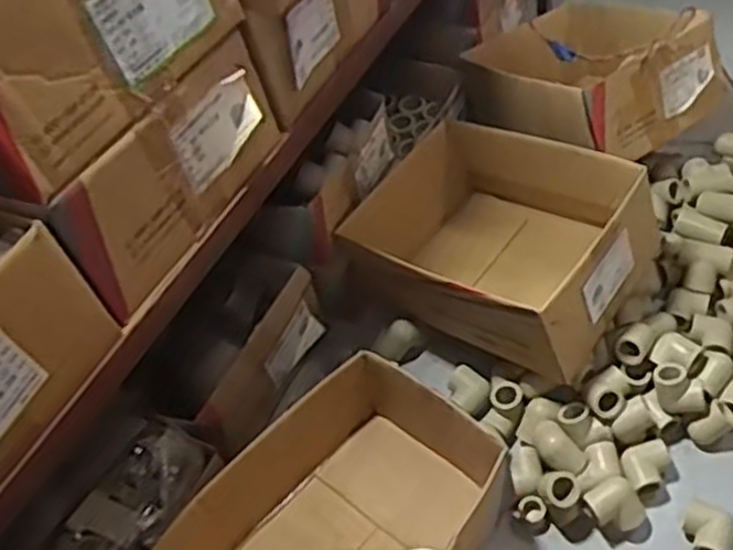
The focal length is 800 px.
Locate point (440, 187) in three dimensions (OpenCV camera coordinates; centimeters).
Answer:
(9.6, -11.2, 102.9)

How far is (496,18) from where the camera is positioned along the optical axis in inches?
48.08

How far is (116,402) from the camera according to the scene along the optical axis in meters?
0.74

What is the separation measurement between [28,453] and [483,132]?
64.5 centimetres

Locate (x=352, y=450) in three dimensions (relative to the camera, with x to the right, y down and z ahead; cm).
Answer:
(-1.2, 18.3, 86.5)

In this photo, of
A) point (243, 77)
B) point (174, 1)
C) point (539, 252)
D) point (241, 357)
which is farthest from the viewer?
point (539, 252)

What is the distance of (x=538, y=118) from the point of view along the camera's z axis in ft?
3.40

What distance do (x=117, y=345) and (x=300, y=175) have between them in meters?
0.38

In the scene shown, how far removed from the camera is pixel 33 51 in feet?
1.68

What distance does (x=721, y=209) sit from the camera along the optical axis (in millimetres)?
937

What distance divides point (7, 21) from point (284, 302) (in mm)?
463

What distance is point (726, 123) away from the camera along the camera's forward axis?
1.09 m

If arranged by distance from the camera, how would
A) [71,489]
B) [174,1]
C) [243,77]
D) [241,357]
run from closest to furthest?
1. [174,1]
2. [243,77]
3. [71,489]
4. [241,357]

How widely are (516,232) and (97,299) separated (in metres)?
0.55

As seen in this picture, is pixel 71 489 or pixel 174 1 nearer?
pixel 174 1

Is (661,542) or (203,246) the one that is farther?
(661,542)

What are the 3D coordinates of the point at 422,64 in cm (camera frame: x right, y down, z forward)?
(8.5, -31.3, 118.5)

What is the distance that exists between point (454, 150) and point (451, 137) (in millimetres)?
18

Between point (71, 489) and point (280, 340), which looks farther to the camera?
point (280, 340)

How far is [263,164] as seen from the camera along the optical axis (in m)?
0.72

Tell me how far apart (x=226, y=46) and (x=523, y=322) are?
36.1cm

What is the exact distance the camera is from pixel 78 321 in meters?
0.58

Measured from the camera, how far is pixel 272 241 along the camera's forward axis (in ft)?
3.11
